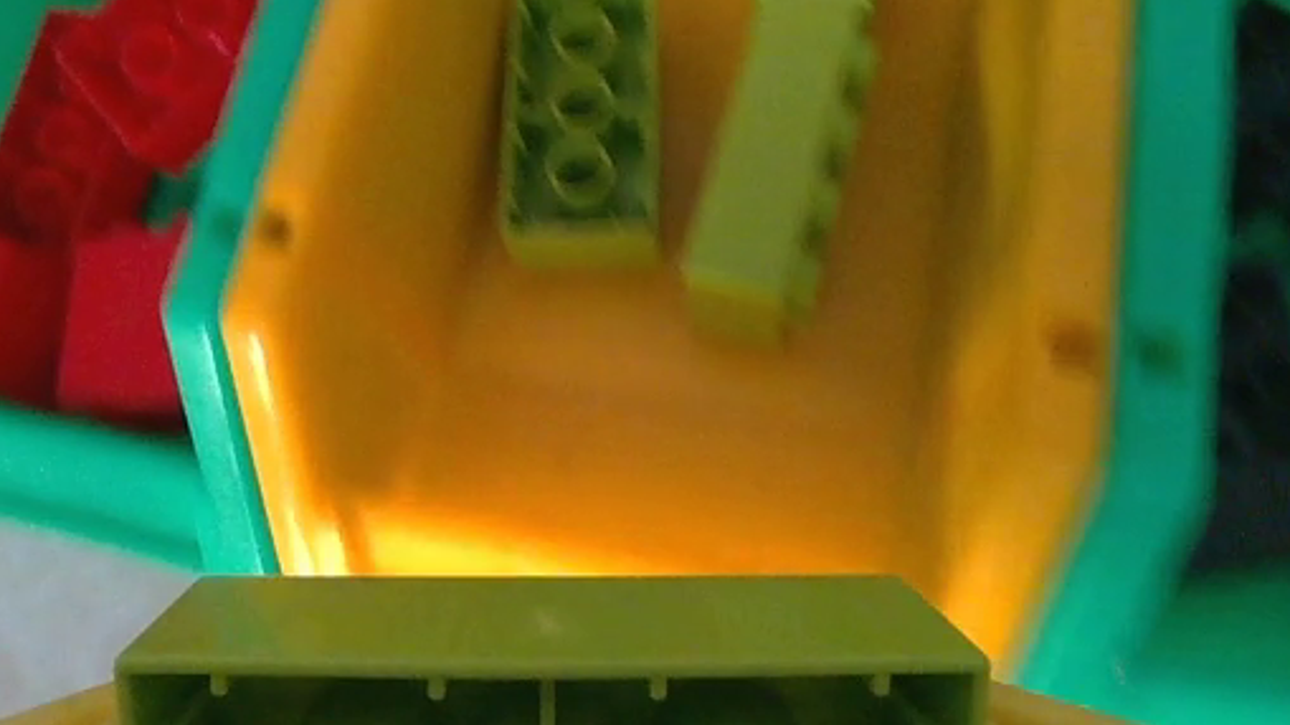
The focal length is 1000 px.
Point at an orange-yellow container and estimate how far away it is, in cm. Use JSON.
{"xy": [462, 414], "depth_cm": 22.0}
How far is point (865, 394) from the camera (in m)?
0.205
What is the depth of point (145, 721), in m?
0.075
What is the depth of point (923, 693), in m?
0.078
